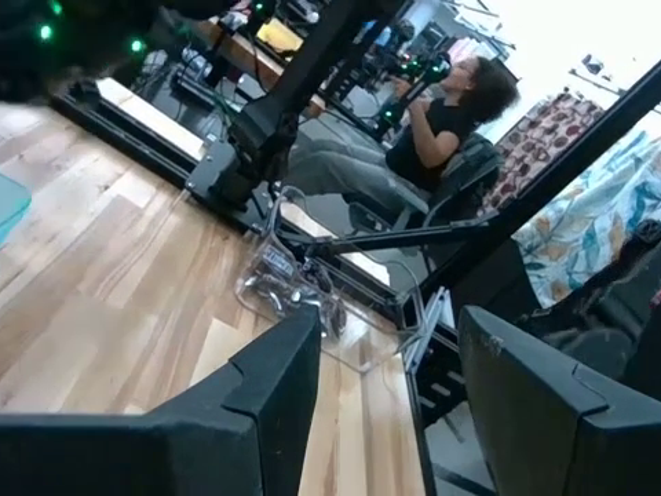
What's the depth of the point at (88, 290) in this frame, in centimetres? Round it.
About 44 cm.
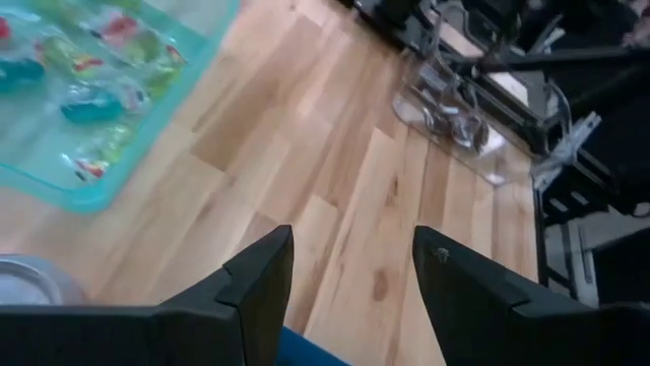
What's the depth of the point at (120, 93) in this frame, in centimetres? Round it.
About 29 cm.
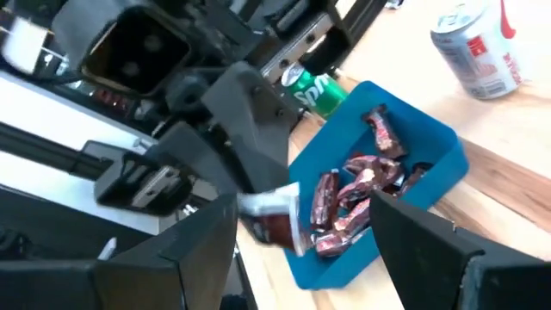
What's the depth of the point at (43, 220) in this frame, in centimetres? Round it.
About 183 cm.
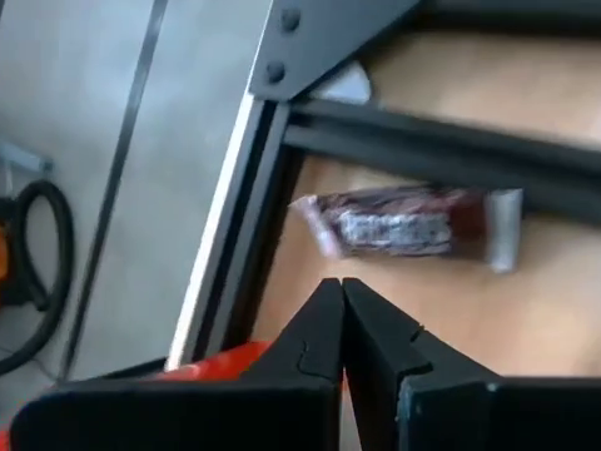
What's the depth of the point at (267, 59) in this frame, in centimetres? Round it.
About 16 cm.
